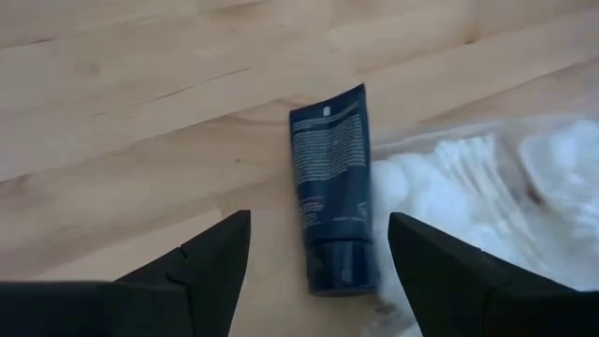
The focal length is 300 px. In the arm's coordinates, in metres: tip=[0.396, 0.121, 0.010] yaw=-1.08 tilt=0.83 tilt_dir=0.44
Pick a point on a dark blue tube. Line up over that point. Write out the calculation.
Dark blue tube: pixel (329, 191)
Where the gripper would land: (322, 226)
Error right in the picture: about 0.004 m
Error up in the picture: about 0.015 m
Picture right, in the arm's axes = (cos(yaw), sin(yaw)) = (cos(-1.08), sin(-1.08)) = (0.471, -0.882)
Picture up, in the arm's axes = (-sin(yaw), cos(yaw)) = (0.882, 0.471)
Move = error right * picture right + error up * picture up = 0.004 * (0.471, -0.882) + 0.015 * (0.882, 0.471) = (0.015, 0.004) m
New position = tip + move = (0.396, 0.121) + (0.015, 0.004) = (0.411, 0.125) m
Length of the move = sqrt(0.015^2 + 0.004^2) = 0.016 m
Already lined up (within 0.02 m)? 0.016 < 0.02, so yes
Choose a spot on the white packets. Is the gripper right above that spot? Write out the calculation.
White packets: pixel (468, 196)
Where the gripper would land: (322, 226)
Error right in the picture: about 0.064 m
Error up in the picture: about 0.013 m
Picture right, in the arm's axes = (cos(yaw), sin(yaw)) = (cos(-1.08), sin(-1.08)) = (0.471, -0.882)
Picture up, in the arm's axes = (-sin(yaw), cos(yaw)) = (0.882, 0.471)
Move = error right * picture right + error up * picture up = 0.064 * (0.471, -0.882) + 0.013 * (0.882, 0.471) = (0.042, -0.050) m
New position = tip + move = (0.396, 0.121) + (0.042, -0.050) = (0.438, 0.071) m
Length of the move = sqrt(0.042^2 + (-0.050)^2) = 0.065 m
Lined up (within 0.02 m)? 0.065 >= 0.02, so no
